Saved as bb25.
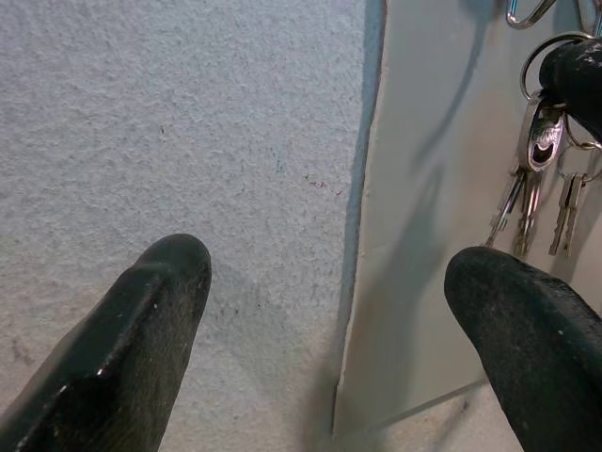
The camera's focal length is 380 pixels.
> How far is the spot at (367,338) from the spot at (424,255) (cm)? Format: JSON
{"value_cm": 4.8}
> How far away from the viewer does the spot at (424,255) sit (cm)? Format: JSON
{"value_cm": 18.2}
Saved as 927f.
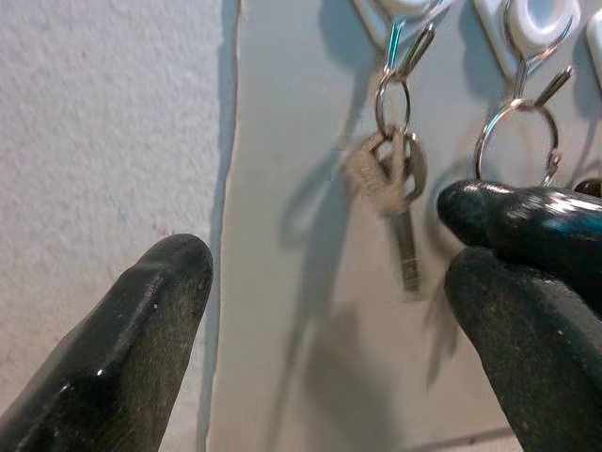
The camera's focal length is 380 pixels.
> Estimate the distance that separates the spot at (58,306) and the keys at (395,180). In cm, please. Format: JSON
{"value_cm": 13.8}
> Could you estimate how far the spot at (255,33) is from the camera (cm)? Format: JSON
{"value_cm": 13.7}
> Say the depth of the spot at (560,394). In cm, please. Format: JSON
{"value_cm": 6.2}
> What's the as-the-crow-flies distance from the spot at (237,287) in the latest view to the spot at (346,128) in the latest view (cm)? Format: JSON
{"value_cm": 7.9}
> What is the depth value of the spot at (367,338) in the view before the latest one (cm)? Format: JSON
{"value_cm": 17.8}
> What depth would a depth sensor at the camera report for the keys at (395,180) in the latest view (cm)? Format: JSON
{"value_cm": 15.9}
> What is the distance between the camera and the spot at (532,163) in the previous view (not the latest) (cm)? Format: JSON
{"value_cm": 14.8}
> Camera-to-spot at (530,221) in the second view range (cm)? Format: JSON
{"value_cm": 8.2}
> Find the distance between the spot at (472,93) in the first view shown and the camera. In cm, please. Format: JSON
{"value_cm": 17.0}
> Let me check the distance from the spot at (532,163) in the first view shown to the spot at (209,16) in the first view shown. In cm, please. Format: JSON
{"value_cm": 12.8}
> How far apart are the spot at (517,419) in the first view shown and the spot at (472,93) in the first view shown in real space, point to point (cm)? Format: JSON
{"value_cm": 14.1}
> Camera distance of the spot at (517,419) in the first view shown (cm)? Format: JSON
{"value_cm": 7.4}
